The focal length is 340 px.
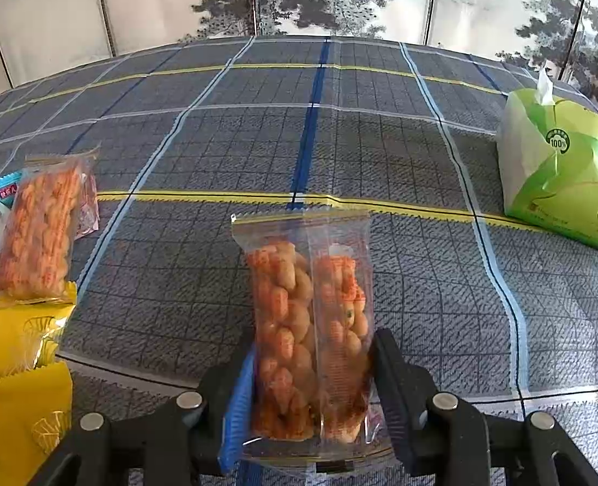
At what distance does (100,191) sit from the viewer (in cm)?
19.3

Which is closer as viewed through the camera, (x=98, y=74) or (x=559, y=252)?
(x=559, y=252)

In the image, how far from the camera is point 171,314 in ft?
0.44

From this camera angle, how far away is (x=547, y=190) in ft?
0.46

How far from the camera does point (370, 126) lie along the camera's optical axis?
0.23 m

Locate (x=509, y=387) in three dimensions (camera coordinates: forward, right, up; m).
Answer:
(0.105, 0.084, -0.058)

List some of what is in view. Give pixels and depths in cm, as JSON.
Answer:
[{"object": "checked tablecloth", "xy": [376, 144], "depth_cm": 21.5}, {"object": "green tissue pack", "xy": [589, 193], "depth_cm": 12.9}]

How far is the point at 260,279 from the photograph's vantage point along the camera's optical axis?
11.8 cm

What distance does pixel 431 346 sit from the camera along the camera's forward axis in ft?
0.40

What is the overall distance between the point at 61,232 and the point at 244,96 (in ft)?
0.65

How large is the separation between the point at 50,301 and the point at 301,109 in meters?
0.22

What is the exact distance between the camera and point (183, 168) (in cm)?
20.3

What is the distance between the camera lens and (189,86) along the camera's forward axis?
29.7cm

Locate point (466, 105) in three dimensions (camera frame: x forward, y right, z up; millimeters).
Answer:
(267, 156, 130)

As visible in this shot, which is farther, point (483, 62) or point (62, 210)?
point (483, 62)

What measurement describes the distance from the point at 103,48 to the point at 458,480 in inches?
48.15

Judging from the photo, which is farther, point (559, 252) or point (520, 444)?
point (559, 252)

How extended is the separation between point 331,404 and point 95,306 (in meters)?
0.12
